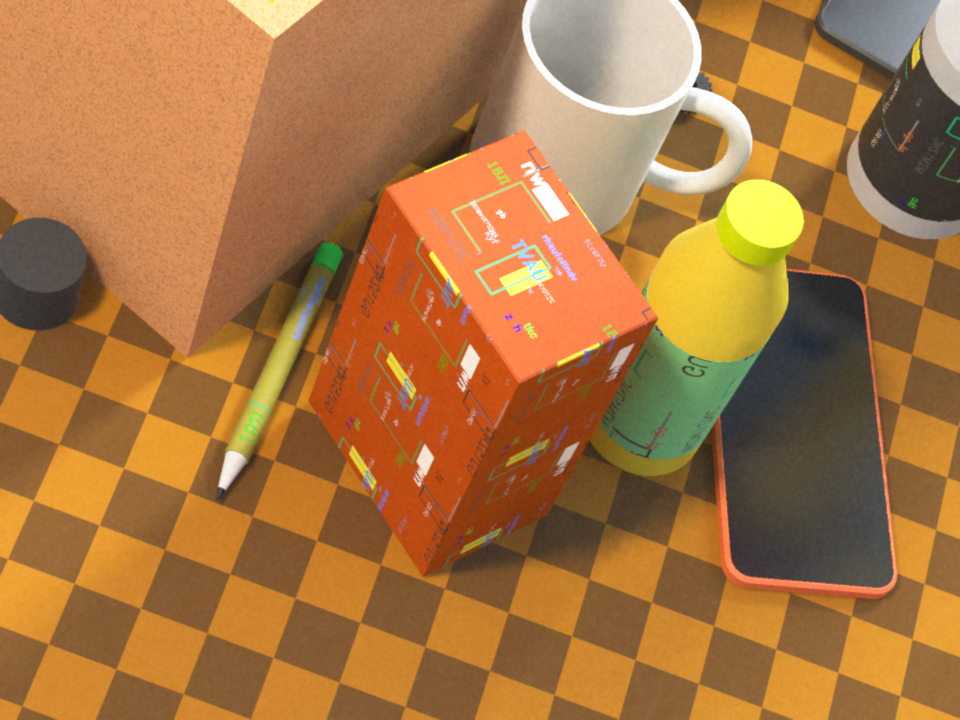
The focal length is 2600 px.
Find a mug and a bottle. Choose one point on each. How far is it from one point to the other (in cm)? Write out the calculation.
Mug: pixel (611, 73), depth ≈ 115.1 cm
Bottle: pixel (702, 329), depth ≈ 99.5 cm
Gap across the image ≈ 11.8 cm
Depth gap = 115.1 - 99.5 = 15.6 cm
Distance = √(gap across the image² + depth gap²) = √(11.8² + 15.6²) = 19.6 cm
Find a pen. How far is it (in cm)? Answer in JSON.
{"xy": [279, 363], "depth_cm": 106.6}
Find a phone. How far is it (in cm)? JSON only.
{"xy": [807, 454], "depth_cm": 110.7}
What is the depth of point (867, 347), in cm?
114.2
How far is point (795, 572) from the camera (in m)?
1.08
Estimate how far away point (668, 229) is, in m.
1.16
